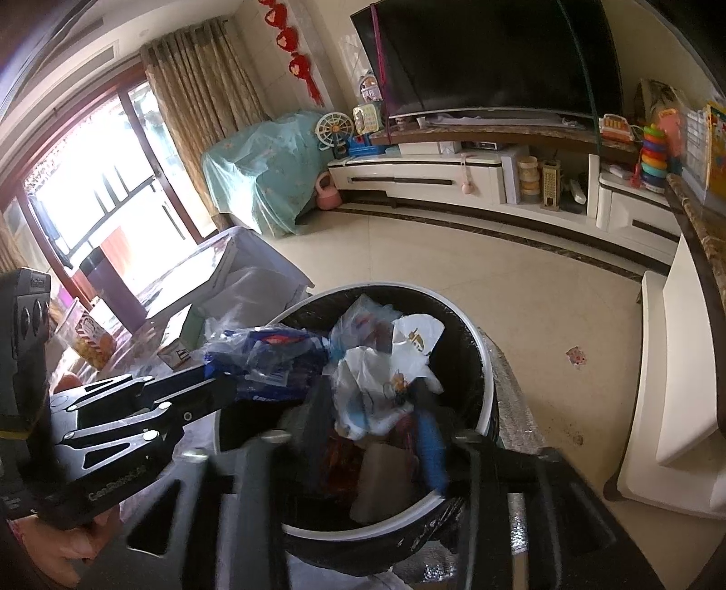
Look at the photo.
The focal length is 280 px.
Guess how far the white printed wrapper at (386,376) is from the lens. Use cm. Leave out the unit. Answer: 11.6
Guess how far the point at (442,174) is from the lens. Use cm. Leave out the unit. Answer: 103.2
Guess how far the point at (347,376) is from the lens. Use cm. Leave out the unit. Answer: 11.6
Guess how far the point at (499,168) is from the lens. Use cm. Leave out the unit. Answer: 84.4
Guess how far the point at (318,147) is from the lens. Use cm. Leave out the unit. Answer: 144.1
